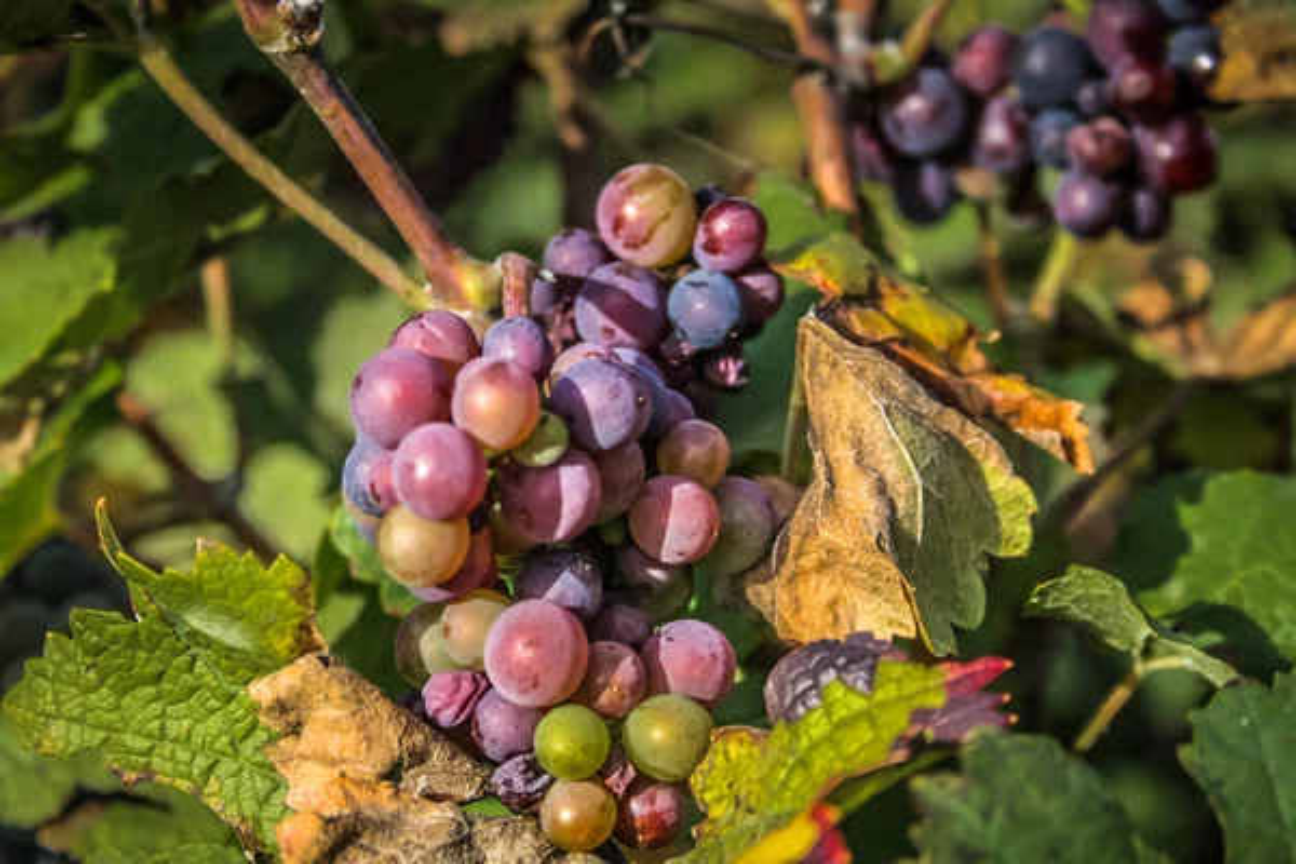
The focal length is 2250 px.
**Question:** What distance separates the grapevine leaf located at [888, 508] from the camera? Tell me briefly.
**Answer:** The distance between the lens and the grapevine leaf located at [888, 508] is 36.3 centimeters.

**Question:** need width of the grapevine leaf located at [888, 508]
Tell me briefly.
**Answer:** The grapevine leaf located at [888, 508] measures 4.5 centimeters across.

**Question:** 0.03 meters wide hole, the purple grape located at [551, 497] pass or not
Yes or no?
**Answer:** yes

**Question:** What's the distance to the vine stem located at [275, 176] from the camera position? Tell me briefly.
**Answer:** The vine stem located at [275, 176] sits 40.2 centimeters from the camera.

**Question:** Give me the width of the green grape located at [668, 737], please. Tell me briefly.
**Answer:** The width of the green grape located at [668, 737] is 1.3 centimeters.

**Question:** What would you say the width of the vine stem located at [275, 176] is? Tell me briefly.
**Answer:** The estimated width of the vine stem located at [275, 176] is 0.4 centimeters.

